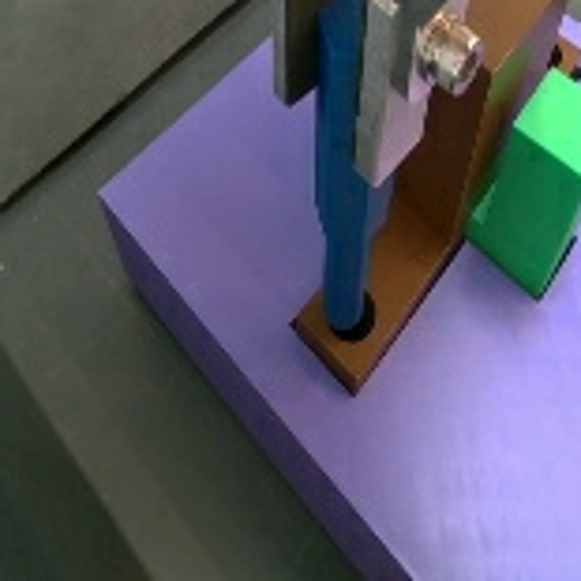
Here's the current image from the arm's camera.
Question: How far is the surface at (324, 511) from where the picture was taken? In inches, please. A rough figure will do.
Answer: 9 in.

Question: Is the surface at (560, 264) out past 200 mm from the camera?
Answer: Yes.

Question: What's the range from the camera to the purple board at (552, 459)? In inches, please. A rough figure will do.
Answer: 8 in.

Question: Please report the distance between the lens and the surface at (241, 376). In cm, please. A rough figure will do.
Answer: 23 cm.

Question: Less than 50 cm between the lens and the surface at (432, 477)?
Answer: Yes.

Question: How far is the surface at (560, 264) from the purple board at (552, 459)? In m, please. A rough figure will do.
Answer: 0.06 m.

